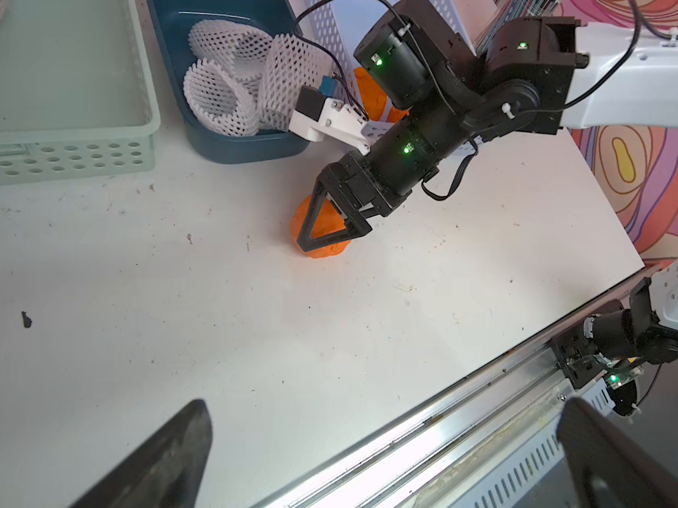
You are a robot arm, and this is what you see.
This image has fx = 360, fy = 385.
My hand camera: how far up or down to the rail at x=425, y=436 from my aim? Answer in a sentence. To line the gripper up with the rail at x=425, y=436 in its own frame, it must move 0.284 metres down.
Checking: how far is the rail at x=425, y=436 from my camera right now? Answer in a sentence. The distance from the camera to the rail at x=425, y=436 is 0.387 metres.
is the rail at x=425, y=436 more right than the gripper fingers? Yes
